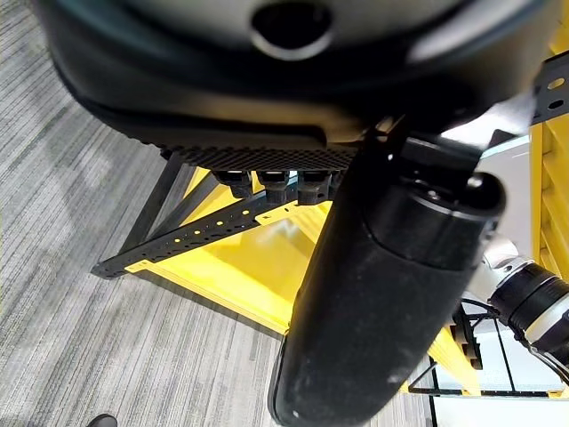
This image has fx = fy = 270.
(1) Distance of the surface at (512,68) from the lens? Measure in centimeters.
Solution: Depth: 5.1 cm.
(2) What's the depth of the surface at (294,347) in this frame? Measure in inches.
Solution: Close to 3.5 in.
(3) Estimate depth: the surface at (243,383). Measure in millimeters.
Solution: The surface at (243,383) sits about 868 mm away.
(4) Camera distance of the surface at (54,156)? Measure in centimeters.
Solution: Somewhere near 60.3 cm.
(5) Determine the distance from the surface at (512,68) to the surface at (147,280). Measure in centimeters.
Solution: My estimate is 80.0 cm.
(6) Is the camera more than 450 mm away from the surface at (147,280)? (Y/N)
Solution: Y
